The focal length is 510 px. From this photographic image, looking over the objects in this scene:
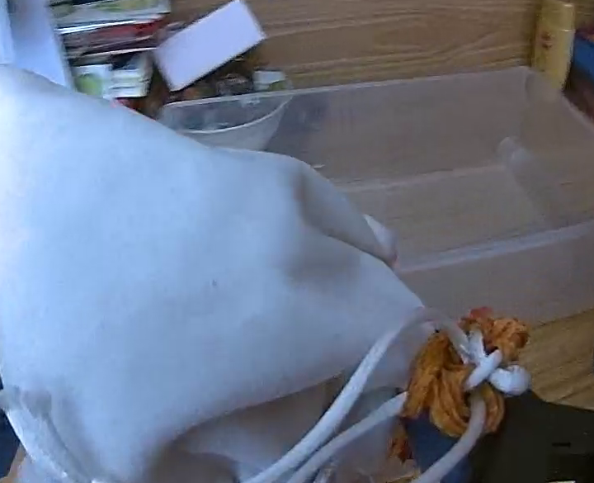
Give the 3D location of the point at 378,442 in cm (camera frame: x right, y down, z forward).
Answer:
(1.6, 3.8, 9.0)

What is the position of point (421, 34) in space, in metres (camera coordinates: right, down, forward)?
(0.115, -0.178, 0.415)

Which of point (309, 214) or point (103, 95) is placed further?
point (103, 95)

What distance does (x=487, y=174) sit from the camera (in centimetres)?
35.7

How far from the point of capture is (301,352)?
8.2 centimetres

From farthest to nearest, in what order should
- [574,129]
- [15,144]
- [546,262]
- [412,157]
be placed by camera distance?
[412,157] > [574,129] > [546,262] > [15,144]

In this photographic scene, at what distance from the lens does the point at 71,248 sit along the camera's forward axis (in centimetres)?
7.6

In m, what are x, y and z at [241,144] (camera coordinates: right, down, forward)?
(-0.036, -0.064, 0.329)

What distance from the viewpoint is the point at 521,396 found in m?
0.08

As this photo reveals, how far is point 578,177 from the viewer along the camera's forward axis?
0.28 metres

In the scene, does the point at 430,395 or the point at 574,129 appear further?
the point at 574,129

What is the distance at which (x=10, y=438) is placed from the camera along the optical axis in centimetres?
7.6

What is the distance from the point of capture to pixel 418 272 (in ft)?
0.64

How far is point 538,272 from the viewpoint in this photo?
21.7 cm

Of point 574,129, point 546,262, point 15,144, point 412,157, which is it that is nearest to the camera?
point 15,144

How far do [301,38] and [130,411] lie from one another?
1.231ft

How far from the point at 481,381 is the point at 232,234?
0.05 m

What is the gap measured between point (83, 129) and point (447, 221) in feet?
0.92

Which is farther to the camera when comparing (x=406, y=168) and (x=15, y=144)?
(x=406, y=168)

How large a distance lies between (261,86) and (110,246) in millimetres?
293

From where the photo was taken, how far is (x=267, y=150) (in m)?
0.34

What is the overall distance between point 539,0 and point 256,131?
1.055 ft
